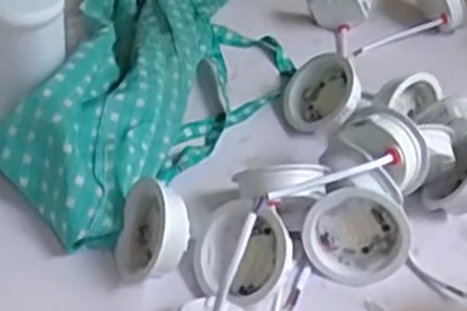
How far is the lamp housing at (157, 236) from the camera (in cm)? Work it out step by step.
Endpoints: (158, 180), (135, 282)
Physical span: about 7.2 cm
Span in pixels = sqrt((158 - 135)^2 + (282 - 180)^2) = 105 px
Focal length: about 750 px
Depth = focal length * physical span / span in pixels = 750 * 7.2 / 105 = 51.4 cm
